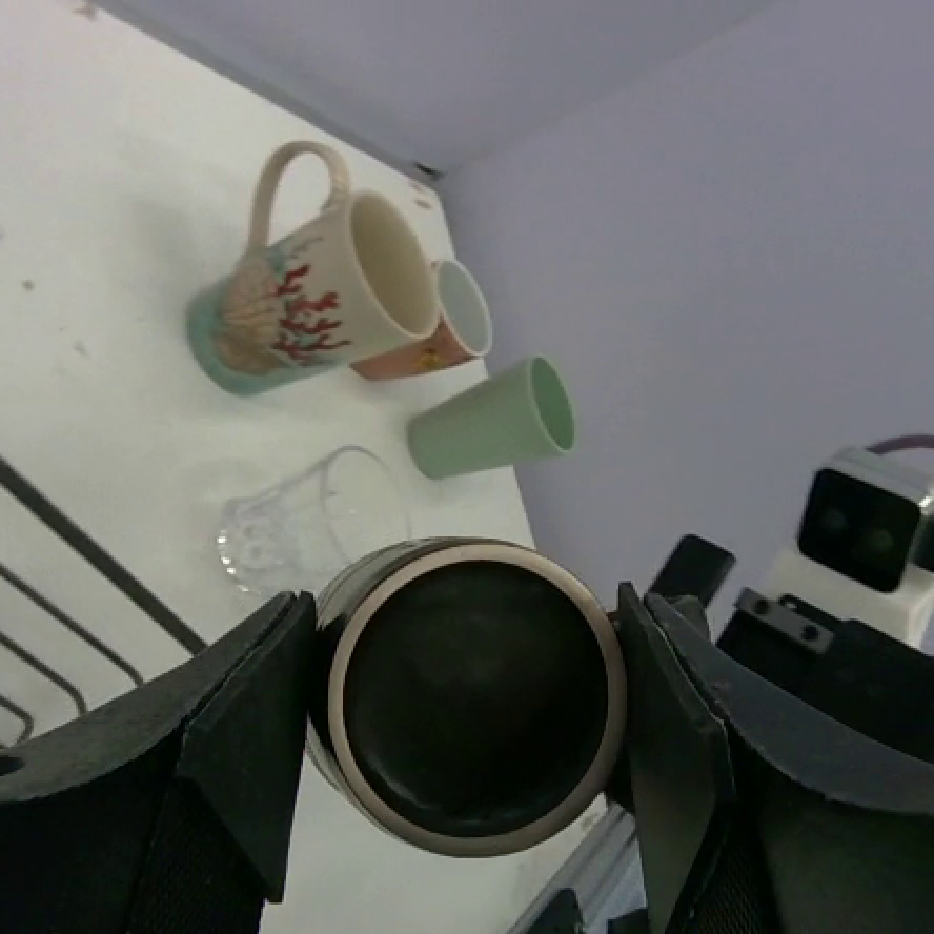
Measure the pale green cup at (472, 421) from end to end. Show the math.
Actual span ≈ 14.4 cm
Endpoints: (408, 434), (569, 402)
Apparent span = √((569 - 408)² + (434 - 402)²) = 164 px
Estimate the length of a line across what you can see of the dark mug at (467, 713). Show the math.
Actual span ≈ 4.7 cm
Endpoints: (458, 855), (479, 540)
Apparent span = √((479 - 458)² + (855 - 540)²) = 316 px
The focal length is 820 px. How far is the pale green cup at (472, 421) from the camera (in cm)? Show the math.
Depth = focal length · actual span / apparent span = 820 · 14.4 / 164 = 72.0 cm
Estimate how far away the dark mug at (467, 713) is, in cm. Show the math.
Depth = focal length · actual span / apparent span = 820 · 4.7 / 316 = 12.2 cm
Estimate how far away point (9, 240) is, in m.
0.41
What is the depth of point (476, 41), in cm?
73.2
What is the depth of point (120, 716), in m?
0.09
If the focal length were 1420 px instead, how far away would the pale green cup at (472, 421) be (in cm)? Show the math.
Depth = focal length · actual span / apparent span = 1420 · 14.4 / 164 = 124.7 cm
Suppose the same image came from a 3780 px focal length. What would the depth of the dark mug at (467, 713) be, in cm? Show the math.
Depth = focal length · actual span / apparent span = 3780 · 4.7 / 316 = 56.2 cm
